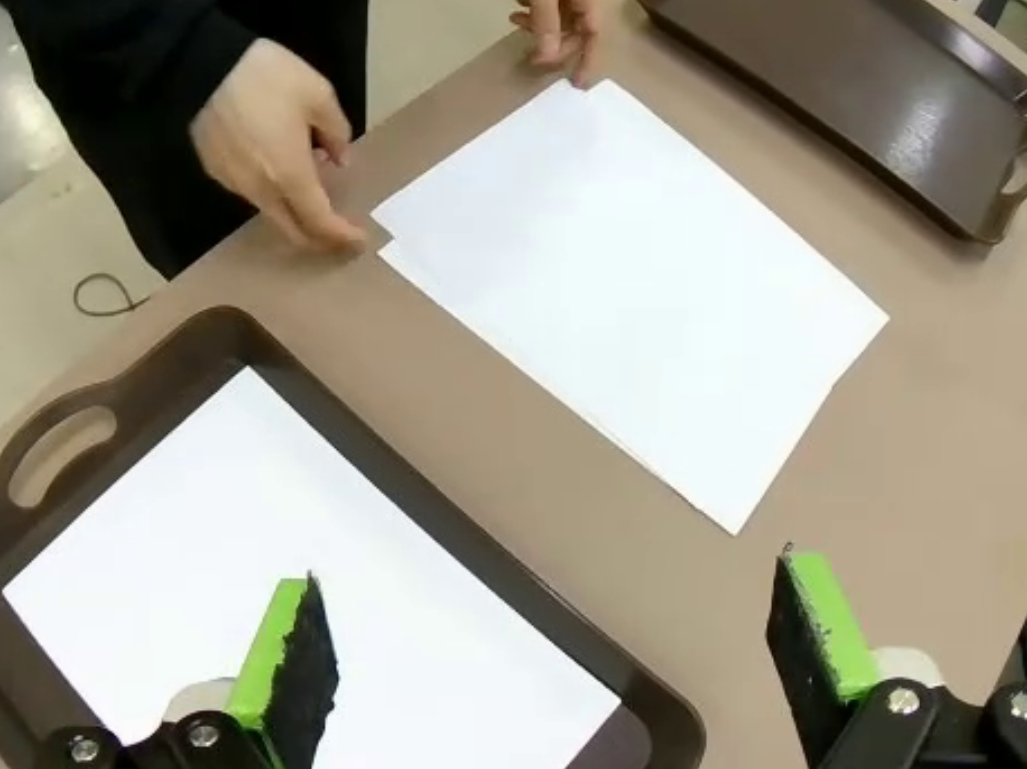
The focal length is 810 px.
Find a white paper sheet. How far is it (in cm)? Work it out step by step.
Location: (581, 234)
Endpoints: (467, 146), (812, 418)
Apparent size = √((812 - 467)² + (418 - 146)²) = 439 px
True size ≈ 31.5 cm
Depth = focal length × true size / apparent size = 810 × 31.5 / 439 = 58.1 cm
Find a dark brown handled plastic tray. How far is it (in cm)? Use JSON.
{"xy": [790, 10], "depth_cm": 72.3}
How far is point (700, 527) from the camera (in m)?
0.472
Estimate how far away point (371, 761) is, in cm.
38.2
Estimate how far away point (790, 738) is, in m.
0.414
